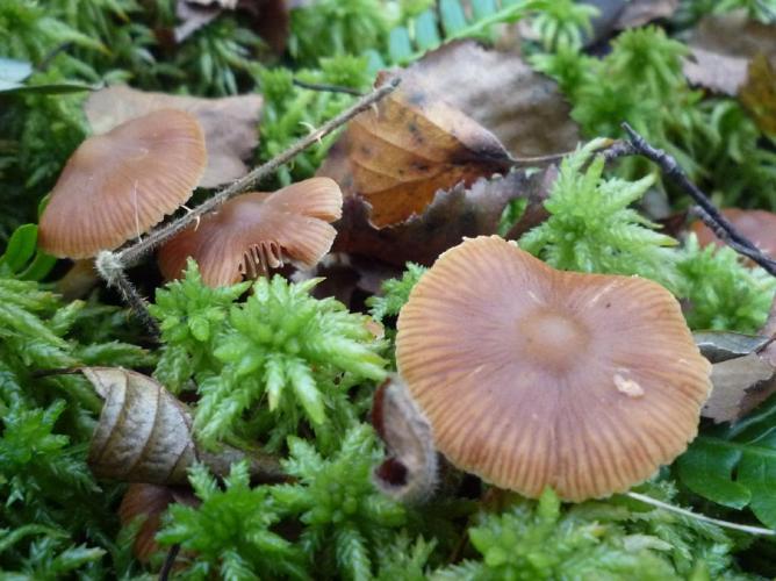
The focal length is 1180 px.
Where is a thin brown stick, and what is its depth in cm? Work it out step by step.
Location: (251, 177)
Edges: (119, 263), (400, 79)
Size in pixels = sqrt((400 - 119)^2 + (263 - 79)^2) = 336 px
Physical size ≈ 5.2 cm
Depth = focal length * physical size / size in pixels = 1180 * 5.2 / 336 = 18.3 cm
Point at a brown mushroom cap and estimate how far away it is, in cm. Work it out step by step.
Location: (550, 371)
Edges: (399, 317), (696, 424)
Size in pixels = sqrt((696 - 399)^2 + (424 - 317)^2) = 316 px
Physical size ≈ 4.1 cm
Depth = focal length * physical size / size in pixels = 1180 * 4.1 / 316 = 15.3 cm
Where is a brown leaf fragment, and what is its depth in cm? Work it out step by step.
Location: (432, 222)
Edges: (335, 248), (541, 178)
Size in pixels = sqrt((541 - 335)^2 + (248 - 178)^2) = 218 px
Physical size ≈ 3.5 cm
Depth = focal length * physical size / size in pixels = 1180 * 3.5 / 218 = 18.9 cm
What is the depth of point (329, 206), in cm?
18.2
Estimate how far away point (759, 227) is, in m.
0.219
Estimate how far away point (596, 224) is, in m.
0.180
